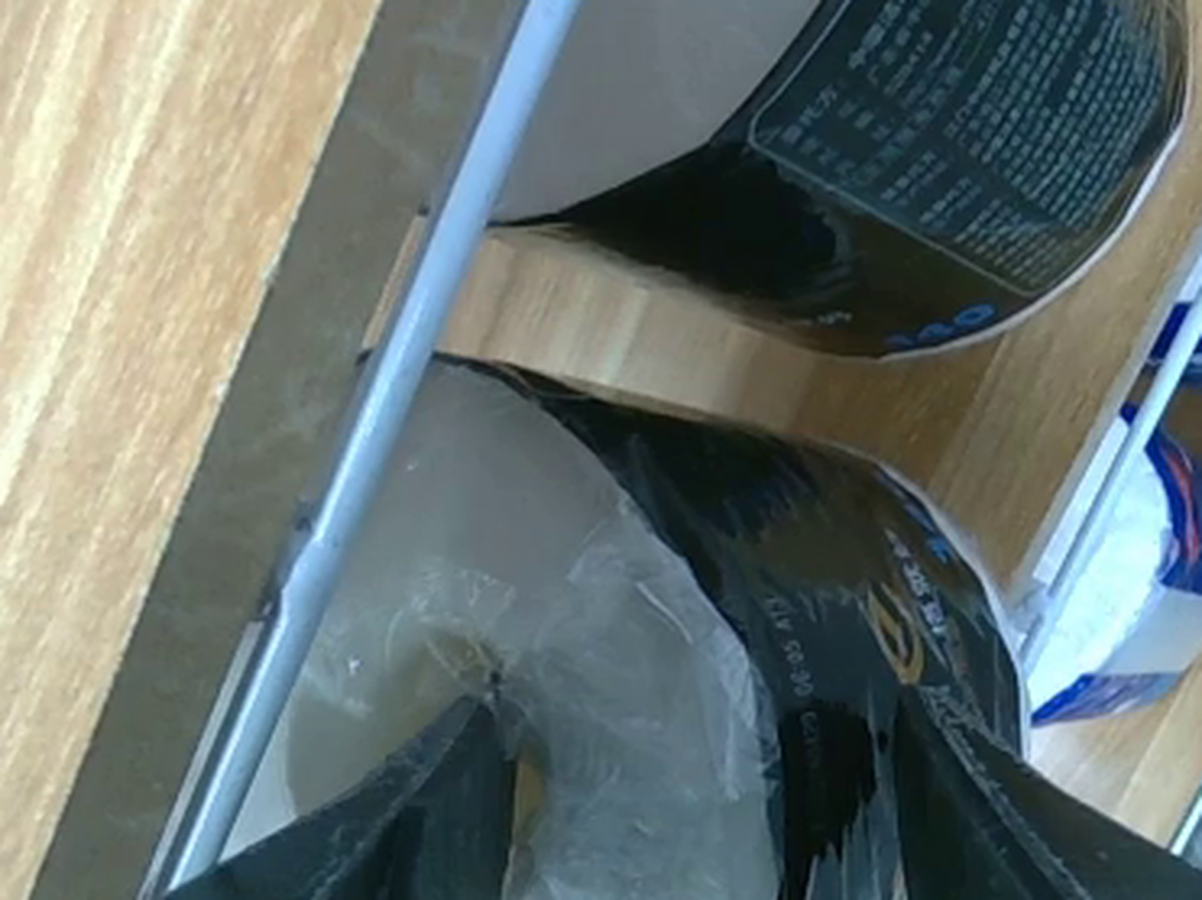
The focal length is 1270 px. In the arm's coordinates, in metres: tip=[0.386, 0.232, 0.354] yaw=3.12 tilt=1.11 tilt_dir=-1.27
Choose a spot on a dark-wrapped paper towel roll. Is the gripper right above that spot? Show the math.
Dark-wrapped paper towel roll: pixel (727, 823)
Spot straight below the gripper: (702, 710)
Error right in the image ~ 0.015 m
Error up in the image ~ -0.012 m
Image right, in the arm's axes = (cos(yaw), sin(yaw)) = (cos(3.12), sin(3.12)) = (-1.000, 0.022)
Image up, in the arm's axes = (-sin(yaw), cos(yaw)) = (-0.022, -1.000)
Move = error right * image right + error up * image up = 0.015 * (-1.000, 0.022) + (-0.012) * (-0.022, -1.000) = (-0.015, 0.012) m
New position = tip + move = (0.386, 0.232) + (-0.015, 0.012) = (0.371, 0.244) m
Distance to move = sqrt((-0.015)**2 + 0.012**2) = 0.019 m
Lined up (within 0.02 m)? 0.019 < 0.02, so yes
